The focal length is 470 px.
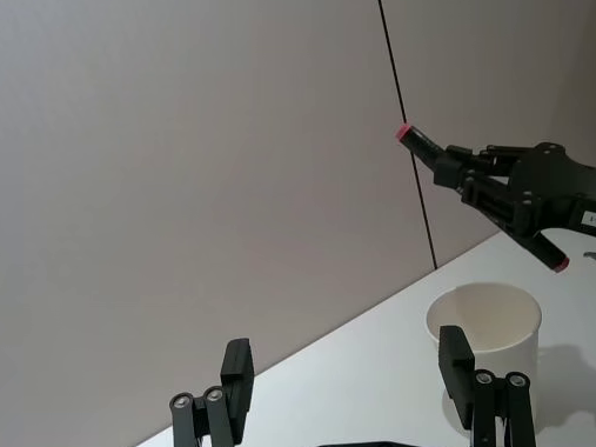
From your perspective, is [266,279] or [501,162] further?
[266,279]

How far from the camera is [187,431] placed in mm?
154

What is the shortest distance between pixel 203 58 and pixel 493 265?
436mm

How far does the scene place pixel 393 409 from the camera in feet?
1.444

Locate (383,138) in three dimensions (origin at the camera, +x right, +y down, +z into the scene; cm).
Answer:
(10.3, -10.3, 54.7)

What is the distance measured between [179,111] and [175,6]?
0.094 meters

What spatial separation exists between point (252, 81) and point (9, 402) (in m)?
0.374

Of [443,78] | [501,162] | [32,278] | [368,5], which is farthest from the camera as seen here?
[443,78]

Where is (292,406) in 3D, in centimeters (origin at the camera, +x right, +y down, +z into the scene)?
(-0.5, 18.4, 48.0)

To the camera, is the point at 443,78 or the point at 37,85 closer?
the point at 37,85

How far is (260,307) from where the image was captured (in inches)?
21.03

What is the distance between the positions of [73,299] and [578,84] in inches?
28.87

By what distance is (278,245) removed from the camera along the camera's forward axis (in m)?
0.524

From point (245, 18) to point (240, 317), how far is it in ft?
1.033

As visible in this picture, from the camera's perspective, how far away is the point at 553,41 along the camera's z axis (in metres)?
0.626

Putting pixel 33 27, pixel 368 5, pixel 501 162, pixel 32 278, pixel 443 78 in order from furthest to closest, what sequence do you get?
pixel 443 78 > pixel 368 5 > pixel 32 278 > pixel 33 27 > pixel 501 162

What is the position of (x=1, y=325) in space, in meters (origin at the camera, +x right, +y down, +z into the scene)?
(-0.259, 0.088, 0.425)

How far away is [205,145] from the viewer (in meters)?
0.461

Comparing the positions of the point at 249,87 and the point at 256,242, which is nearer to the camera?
the point at 249,87

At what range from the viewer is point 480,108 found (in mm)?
600

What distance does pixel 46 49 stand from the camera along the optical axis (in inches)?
15.14

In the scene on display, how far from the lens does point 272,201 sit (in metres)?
0.508

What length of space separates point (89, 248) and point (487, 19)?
53.7 cm
